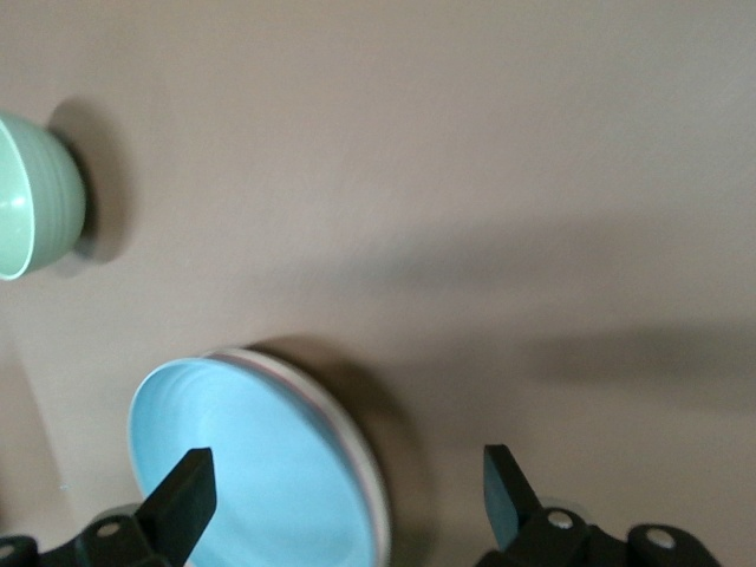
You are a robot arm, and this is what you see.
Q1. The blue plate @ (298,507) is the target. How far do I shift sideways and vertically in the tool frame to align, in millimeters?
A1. 43mm to the left and 104mm down

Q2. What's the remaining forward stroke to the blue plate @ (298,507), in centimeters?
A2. 12.8cm

